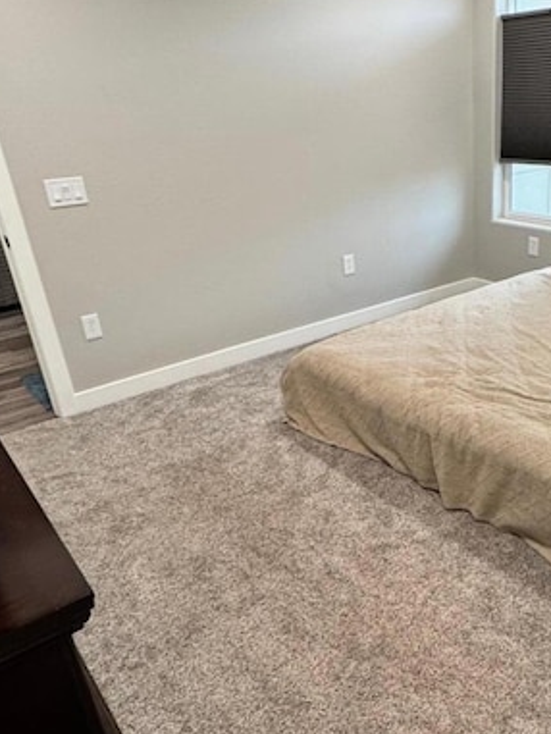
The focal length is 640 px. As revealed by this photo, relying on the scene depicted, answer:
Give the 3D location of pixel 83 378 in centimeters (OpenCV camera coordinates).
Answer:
(-94, 7, 364)

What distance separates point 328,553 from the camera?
2201mm

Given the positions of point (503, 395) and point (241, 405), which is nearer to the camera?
point (503, 395)

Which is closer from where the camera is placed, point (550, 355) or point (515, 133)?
point (550, 355)

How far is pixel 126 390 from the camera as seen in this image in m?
3.74

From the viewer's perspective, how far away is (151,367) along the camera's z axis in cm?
381

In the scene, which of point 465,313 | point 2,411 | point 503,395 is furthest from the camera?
point 2,411

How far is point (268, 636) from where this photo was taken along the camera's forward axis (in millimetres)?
1911

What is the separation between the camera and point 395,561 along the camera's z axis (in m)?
2.10

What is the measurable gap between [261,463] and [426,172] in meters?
2.54

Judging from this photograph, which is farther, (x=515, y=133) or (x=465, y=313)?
(x=515, y=133)

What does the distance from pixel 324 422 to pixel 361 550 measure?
0.76m

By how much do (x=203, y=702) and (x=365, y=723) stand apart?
1.45ft

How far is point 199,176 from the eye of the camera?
12.0 feet

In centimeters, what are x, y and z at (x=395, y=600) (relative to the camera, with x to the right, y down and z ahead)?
(39, 73, 194)

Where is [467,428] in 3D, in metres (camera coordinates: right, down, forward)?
(0.67, 0.21, 2.11)

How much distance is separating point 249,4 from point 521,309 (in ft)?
7.04

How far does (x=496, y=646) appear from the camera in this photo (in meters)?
1.69

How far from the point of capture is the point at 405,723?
1.54m

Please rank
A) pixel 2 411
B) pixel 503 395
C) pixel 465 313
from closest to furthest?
pixel 503 395 → pixel 465 313 → pixel 2 411

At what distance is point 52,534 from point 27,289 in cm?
226

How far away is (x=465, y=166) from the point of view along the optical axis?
4.49 meters

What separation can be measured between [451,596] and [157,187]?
8.47 feet
